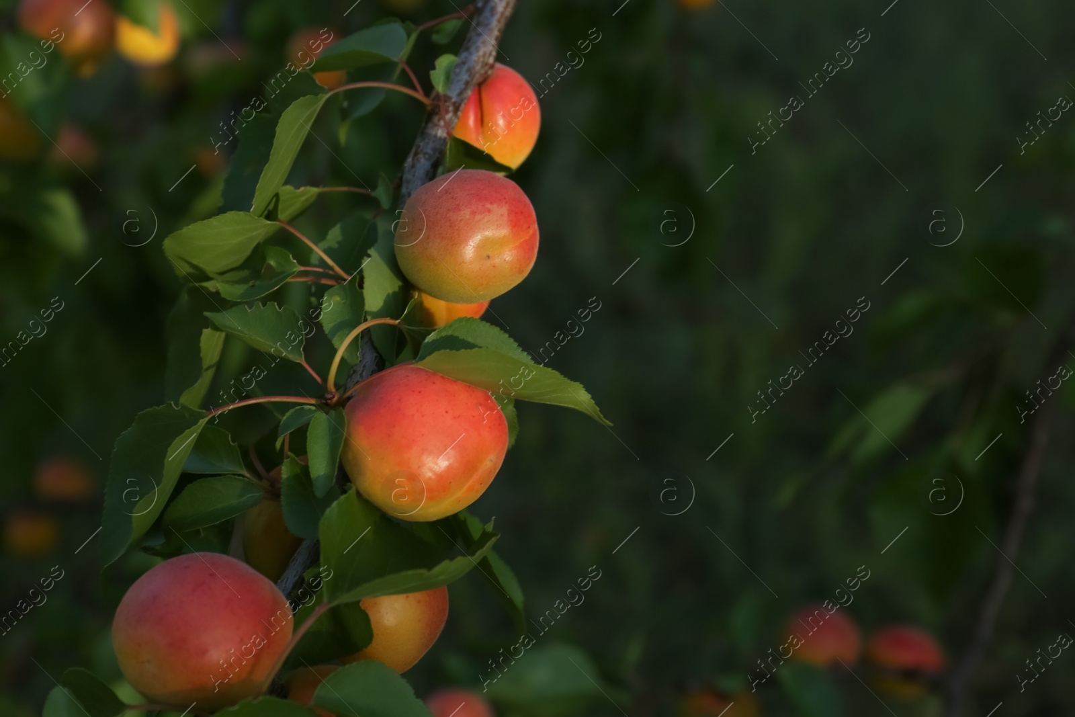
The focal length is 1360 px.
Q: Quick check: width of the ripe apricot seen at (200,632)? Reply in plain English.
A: Roughly 46 mm.
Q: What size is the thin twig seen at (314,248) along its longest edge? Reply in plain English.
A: It's about 26 mm long.
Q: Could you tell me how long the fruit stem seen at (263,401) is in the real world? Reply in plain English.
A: 29 mm or so.
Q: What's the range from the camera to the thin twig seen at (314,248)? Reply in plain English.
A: Roughly 381 mm.
